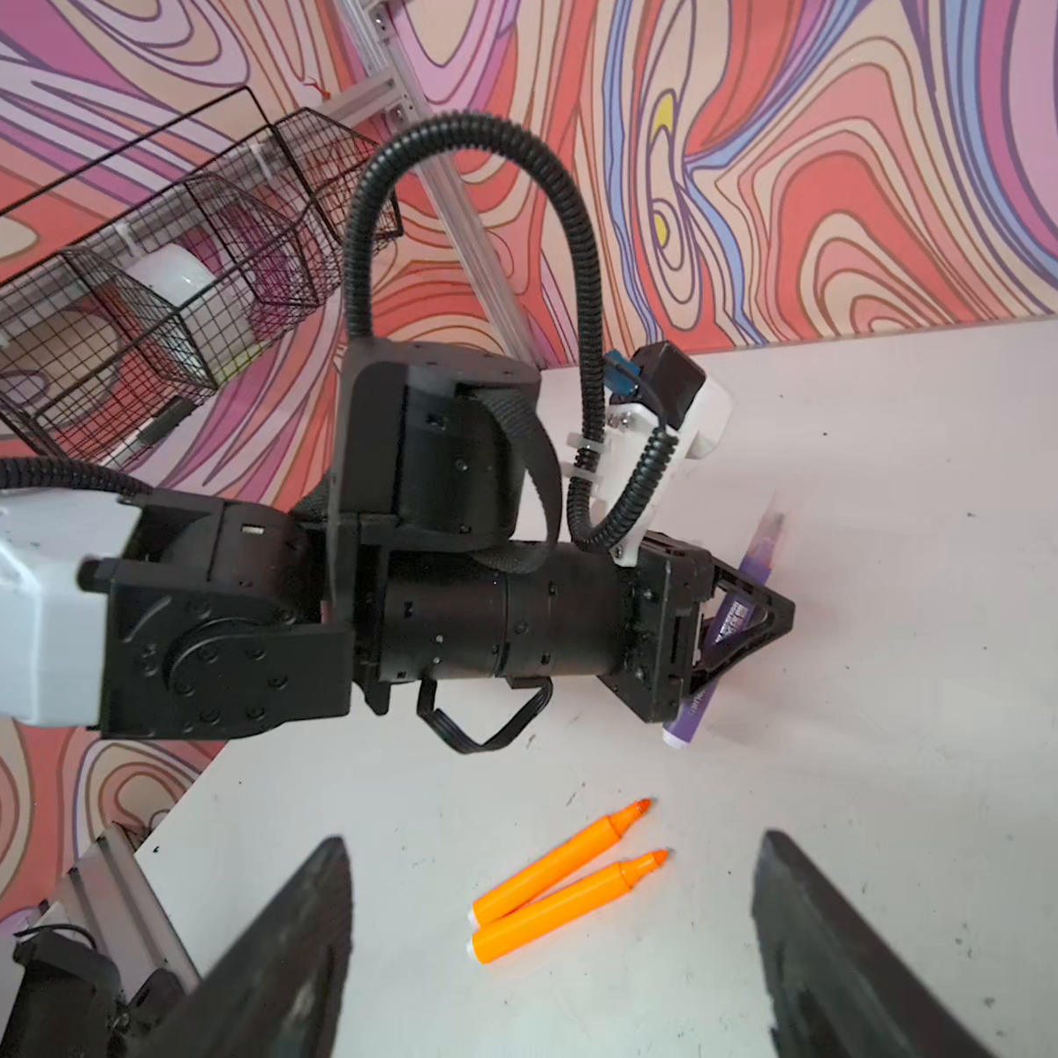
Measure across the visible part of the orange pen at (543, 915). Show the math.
Actual size ≈ 12.5 cm
Opposite edges: (468, 953), (668, 853)
Size in the image = √((668 - 468)² + (953 - 853)²) = 224 px
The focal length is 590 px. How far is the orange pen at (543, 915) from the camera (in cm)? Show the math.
Distance = focal length · actual size / size in the image = 590 · 12.5 / 224 = 32.9 cm
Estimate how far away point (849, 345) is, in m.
0.591
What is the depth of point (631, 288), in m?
0.750
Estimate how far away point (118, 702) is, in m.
0.186
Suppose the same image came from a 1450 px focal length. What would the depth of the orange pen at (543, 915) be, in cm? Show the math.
Distance = focal length · actual size / size in the image = 1450 · 12.5 / 224 = 80.9 cm
